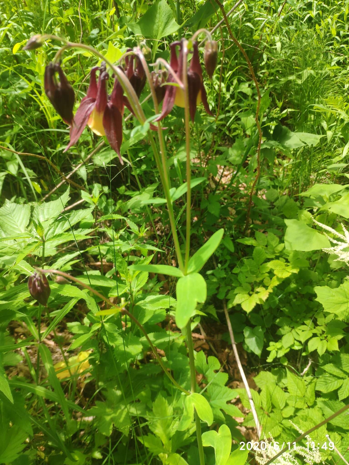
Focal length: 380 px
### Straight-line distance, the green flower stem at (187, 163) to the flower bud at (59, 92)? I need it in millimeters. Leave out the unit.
100

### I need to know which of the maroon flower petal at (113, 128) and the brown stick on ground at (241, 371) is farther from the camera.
brown stick on ground

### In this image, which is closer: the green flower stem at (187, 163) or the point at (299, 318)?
green flower stem at (187, 163)

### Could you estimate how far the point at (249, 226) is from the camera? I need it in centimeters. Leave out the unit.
68.7

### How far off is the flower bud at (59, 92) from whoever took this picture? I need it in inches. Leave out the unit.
10.2

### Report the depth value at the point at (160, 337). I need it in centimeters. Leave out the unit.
46.0

